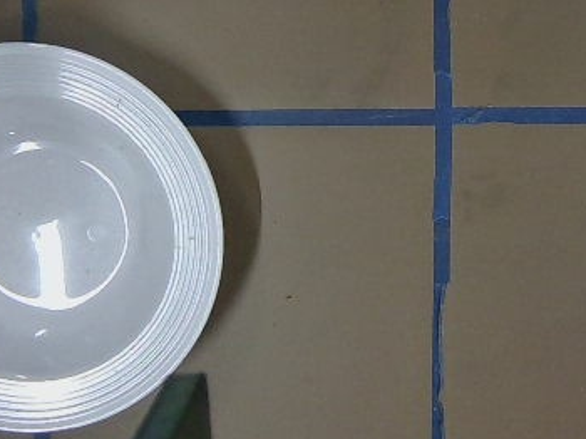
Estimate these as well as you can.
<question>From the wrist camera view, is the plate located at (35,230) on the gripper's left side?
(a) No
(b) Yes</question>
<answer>(b)</answer>
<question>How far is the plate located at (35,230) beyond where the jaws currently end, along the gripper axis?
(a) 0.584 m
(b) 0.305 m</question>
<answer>(b)</answer>
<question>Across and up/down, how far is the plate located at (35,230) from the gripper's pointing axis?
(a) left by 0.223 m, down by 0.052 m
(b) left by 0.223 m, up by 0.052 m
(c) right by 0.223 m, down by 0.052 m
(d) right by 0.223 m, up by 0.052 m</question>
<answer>(a)</answer>
